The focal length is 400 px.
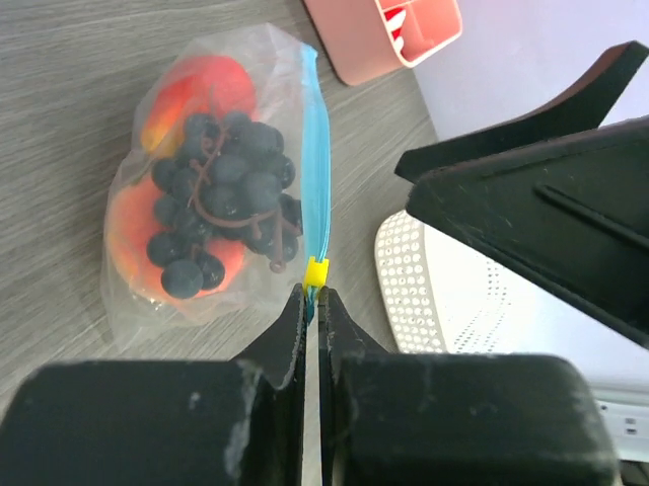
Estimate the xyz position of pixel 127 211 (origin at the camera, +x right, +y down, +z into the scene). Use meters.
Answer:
(-0.122, -0.021, 0.244)

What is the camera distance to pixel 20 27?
0.762ft

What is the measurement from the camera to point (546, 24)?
54.1 cm

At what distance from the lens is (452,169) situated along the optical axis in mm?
115

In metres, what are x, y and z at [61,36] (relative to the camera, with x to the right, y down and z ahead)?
(-0.166, -0.131, 0.248)

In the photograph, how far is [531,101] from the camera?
0.594 m

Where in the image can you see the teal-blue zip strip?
(318, 172)

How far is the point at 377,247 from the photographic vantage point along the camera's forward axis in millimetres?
453

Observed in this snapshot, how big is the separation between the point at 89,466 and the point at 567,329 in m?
0.894

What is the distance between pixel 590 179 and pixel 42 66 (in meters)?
0.290

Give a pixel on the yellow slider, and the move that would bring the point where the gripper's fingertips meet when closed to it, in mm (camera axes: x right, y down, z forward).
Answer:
(317, 271), offset (0, -8, 4)

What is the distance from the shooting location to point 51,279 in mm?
227

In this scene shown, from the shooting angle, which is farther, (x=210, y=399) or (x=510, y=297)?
(x=510, y=297)

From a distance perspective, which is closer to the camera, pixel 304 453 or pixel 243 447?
pixel 243 447

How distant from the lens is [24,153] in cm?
22.5

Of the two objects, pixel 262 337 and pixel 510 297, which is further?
pixel 510 297

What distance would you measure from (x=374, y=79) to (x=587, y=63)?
0.297 meters

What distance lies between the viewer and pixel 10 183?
0.219m

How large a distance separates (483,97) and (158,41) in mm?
505
